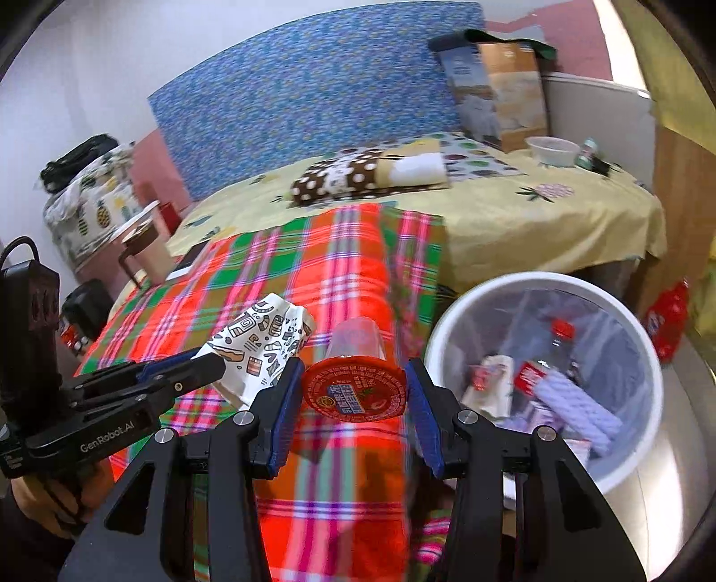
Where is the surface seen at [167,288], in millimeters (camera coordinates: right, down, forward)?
(-365, -19, 463)

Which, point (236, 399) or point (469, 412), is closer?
point (469, 412)

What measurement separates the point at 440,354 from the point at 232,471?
200 millimetres

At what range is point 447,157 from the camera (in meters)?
0.932

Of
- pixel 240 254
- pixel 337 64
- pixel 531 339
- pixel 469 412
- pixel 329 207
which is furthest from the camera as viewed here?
pixel 337 64

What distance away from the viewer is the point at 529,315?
0.277 m

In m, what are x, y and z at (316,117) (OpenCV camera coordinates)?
(-0.174, -0.920, 1.186)

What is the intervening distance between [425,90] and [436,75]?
4.43 inches

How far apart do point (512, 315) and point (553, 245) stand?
0.406 metres

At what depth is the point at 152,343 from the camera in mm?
341

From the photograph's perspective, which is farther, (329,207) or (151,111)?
(151,111)

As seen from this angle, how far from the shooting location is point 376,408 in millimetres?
109

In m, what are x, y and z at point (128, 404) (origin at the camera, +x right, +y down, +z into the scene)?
(-0.102, 0.049, 0.089)

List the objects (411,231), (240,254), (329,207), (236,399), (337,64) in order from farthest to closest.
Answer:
(337,64) → (329,207) → (411,231) → (240,254) → (236,399)

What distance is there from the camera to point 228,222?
925 millimetres

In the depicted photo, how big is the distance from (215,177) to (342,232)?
135.3 centimetres

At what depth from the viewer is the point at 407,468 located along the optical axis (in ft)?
0.579

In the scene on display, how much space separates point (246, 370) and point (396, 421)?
12.1cm

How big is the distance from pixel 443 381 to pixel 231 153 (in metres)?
1.562

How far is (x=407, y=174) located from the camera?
0.687m

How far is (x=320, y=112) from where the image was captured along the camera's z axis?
1.169 m

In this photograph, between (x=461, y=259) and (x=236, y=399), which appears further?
(x=461, y=259)

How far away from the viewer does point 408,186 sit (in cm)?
72.0
